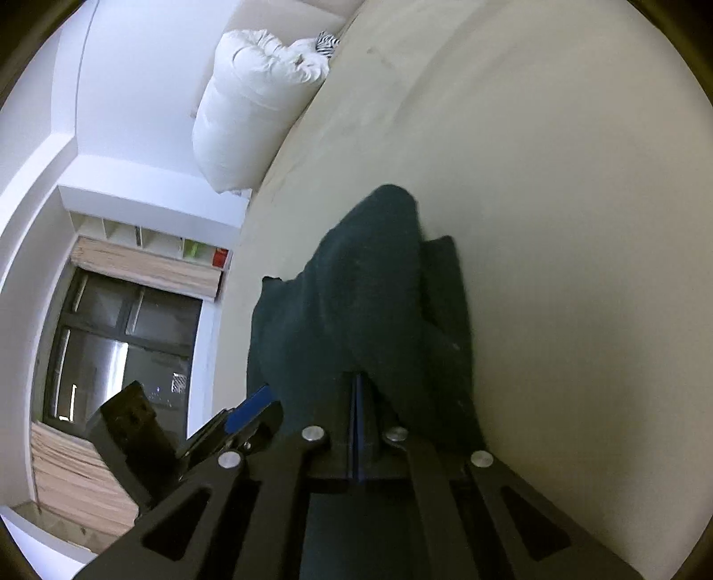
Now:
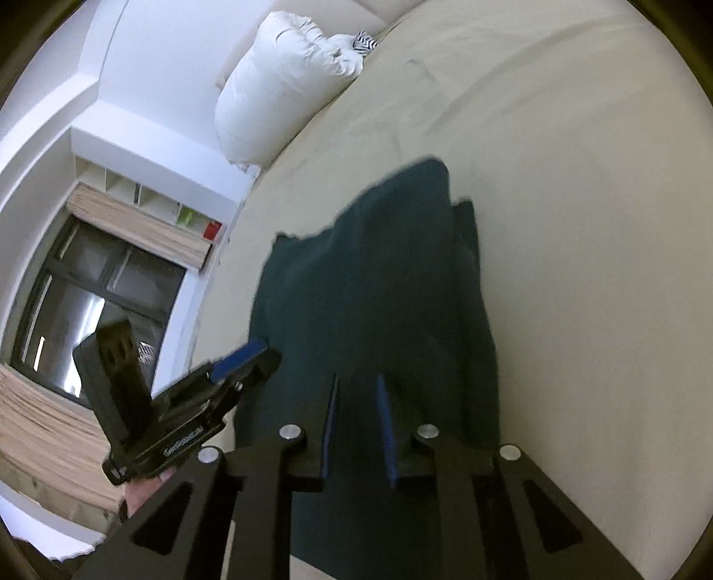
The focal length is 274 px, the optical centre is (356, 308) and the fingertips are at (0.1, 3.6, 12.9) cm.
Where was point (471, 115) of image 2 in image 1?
[434, 101]
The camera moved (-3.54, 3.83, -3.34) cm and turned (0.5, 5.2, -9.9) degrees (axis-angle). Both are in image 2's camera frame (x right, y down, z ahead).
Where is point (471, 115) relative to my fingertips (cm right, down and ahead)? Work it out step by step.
Same point in image 1: (434, 101)
Lens distortion: too large to triangulate
Estimated depth ≈ 17.6 cm
Right of the camera ≈ 9.9 cm
Down from the camera ≈ -16.5 cm
From the fingertips = (right, down, depth) − fingertips = (9.9, -16.5, 17.6) − (0.1, 3.6, 12.9) = (9.8, -20.1, 4.7) cm
Between the fingers? no
